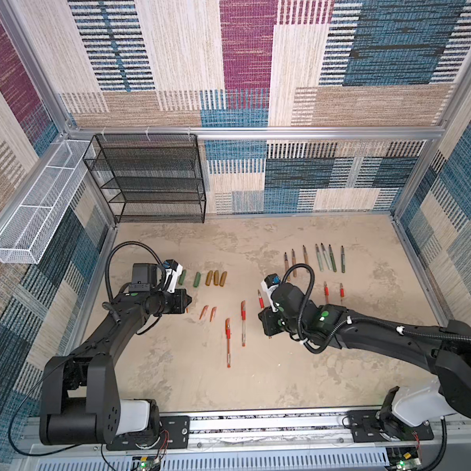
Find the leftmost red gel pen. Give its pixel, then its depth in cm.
(228, 331), 91.0 cm
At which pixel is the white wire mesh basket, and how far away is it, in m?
(26, 236), 0.719 m
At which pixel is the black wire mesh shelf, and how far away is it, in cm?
(145, 178), 111.2 cm
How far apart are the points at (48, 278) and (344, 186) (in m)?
1.061
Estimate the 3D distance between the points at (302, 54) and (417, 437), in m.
1.023
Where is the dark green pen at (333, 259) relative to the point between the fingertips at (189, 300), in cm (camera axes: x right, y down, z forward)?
49.0, -11.4, 18.5
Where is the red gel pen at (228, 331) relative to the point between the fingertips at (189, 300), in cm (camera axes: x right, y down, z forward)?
11.7, 10.0, 1.3
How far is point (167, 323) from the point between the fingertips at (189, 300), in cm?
12.1
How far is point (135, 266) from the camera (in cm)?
71.0
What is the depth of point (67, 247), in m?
0.960
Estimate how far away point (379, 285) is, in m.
1.012
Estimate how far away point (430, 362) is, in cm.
46.3
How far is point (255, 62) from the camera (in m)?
0.809
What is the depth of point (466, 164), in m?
0.873
